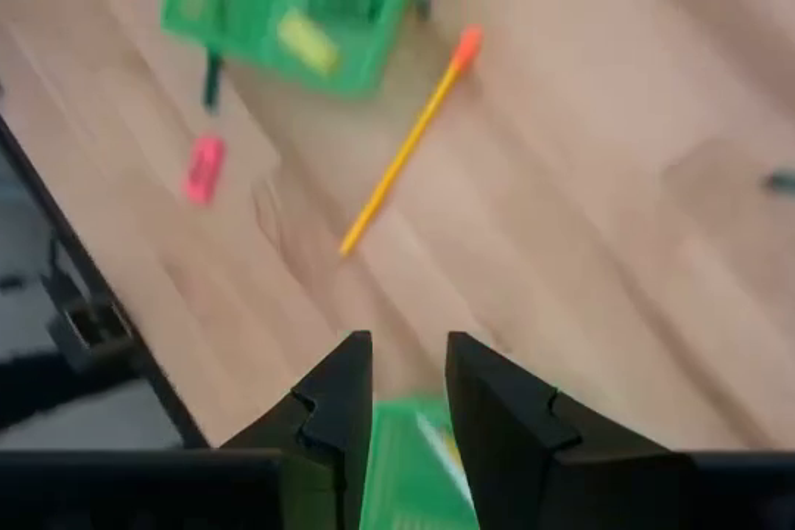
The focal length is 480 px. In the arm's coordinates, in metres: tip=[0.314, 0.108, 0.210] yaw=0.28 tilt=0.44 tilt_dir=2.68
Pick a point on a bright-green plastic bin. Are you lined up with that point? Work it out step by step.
Bright-green plastic bin: at (227, 24)
Spot straight below the gripper: (491, 274)
Error right in the image ~ -0.192 m
Error up in the image ~ 0.183 m
Image right, in the arm's axes = (cos(yaw), sin(yaw)) = (cos(0.28), sin(0.28)) = (0.961, 0.276)
Image up, in the arm's axes = (-sin(yaw), cos(yaw)) = (-0.276, 0.961)
Move = error right * image right + error up * image up = -0.192 * (0.961, 0.276) + 0.183 * (-0.276, 0.961) = (-0.235, 0.123) m
Goal = tip + move = (0.314, 0.108) + (-0.235, 0.123) = (0.079, 0.231) m
Distance to move = sqrt((-0.235)**2 + 0.123**2) = 0.265 m
Lined up (within 0.02 m)? 0.265 >= 0.02, so no
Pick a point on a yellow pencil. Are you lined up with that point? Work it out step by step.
Yellow pencil: at (468, 46)
Spot straight below the gripper: (491, 274)
Error right in the image ~ -0.015 m
Error up in the image ~ 0.147 m
Image right, in the arm's axes = (cos(yaw), sin(yaw)) = (cos(0.28), sin(0.28)) = (0.961, 0.276)
Image up, in the arm's axes = (-sin(yaw), cos(yaw)) = (-0.276, 0.961)
Move = error right * image right + error up * image up = -0.015 * (0.961, 0.276) + 0.147 * (-0.276, 0.961) = (-0.055, 0.137) m
Goal = tip + move = (0.314, 0.108) + (-0.055, 0.137) = (0.259, 0.245) m
Distance to move = sqrt((-0.055)**2 + 0.137**2) = 0.148 m
Lined up (within 0.02 m)? 0.148 >= 0.02, so no
